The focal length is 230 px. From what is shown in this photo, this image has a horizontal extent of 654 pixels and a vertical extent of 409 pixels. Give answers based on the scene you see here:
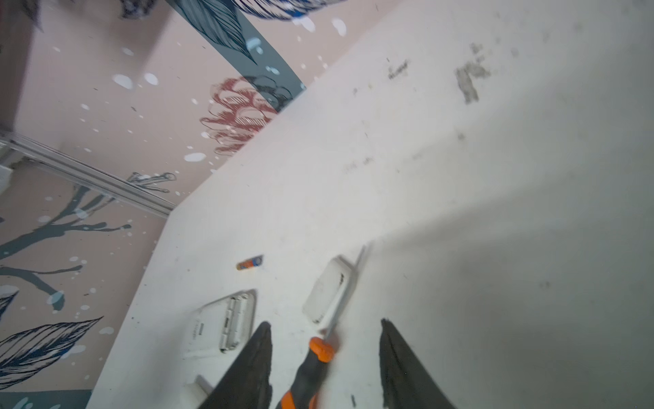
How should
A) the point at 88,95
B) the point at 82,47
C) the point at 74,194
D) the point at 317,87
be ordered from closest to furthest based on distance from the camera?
the point at 317,87 < the point at 82,47 < the point at 88,95 < the point at 74,194

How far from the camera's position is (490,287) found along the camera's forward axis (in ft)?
0.416

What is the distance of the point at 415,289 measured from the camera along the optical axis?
15.2 centimetres

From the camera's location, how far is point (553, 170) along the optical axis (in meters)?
0.131

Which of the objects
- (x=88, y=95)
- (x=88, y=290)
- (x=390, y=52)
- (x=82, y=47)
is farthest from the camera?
(x=88, y=290)

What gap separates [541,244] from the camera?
120mm

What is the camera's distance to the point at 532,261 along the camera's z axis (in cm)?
12.0

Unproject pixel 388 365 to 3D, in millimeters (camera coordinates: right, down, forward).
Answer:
(22, 54, 80)

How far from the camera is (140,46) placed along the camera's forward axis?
16.84 inches

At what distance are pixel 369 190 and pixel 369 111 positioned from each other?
0.103 m

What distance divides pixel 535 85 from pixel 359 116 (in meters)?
0.161

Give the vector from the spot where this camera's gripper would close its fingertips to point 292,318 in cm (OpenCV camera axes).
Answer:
(-3.0, 5.1, 11.7)

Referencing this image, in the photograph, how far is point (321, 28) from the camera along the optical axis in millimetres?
398

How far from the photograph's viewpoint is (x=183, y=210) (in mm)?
648

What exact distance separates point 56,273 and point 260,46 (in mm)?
702

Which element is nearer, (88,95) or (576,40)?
(576,40)

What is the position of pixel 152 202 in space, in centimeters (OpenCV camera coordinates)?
(-56.6, 0.4, 74.7)

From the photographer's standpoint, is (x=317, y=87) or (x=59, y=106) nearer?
(x=317, y=87)

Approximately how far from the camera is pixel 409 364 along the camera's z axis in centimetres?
6.9

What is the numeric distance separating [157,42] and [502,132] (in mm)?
556

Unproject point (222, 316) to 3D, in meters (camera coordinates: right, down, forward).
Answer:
(-0.116, 0.122, 0.258)

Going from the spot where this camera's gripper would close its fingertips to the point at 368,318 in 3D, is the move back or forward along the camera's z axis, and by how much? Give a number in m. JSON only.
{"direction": "forward", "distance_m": 0.071}

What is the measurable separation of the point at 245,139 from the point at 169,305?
370 millimetres

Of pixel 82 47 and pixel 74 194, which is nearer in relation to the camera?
pixel 82 47

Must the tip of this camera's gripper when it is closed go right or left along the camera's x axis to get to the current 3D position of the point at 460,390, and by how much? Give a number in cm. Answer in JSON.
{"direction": "right", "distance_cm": 6.9}

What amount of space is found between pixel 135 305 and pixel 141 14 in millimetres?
582

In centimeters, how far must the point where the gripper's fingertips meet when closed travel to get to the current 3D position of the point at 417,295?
8.3
